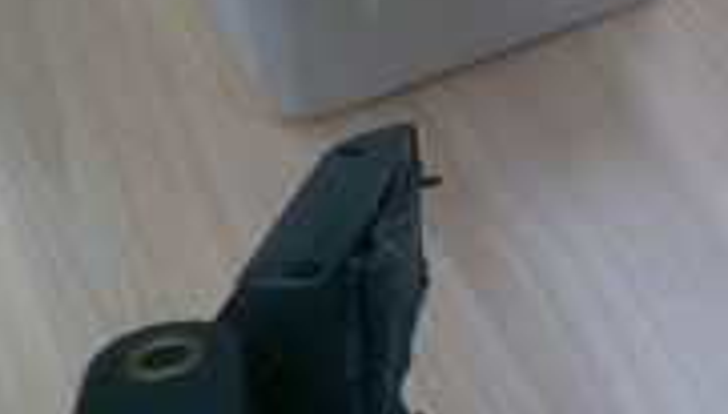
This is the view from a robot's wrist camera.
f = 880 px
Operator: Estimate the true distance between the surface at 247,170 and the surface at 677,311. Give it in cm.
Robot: roughly 14.3 cm
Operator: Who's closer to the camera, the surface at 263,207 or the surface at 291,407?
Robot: The surface at 291,407 is closer to the camera.
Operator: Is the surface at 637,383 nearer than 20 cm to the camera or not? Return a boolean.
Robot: false
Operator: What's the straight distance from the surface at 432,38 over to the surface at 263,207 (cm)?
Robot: ~7.4 cm
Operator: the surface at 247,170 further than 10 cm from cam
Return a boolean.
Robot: true
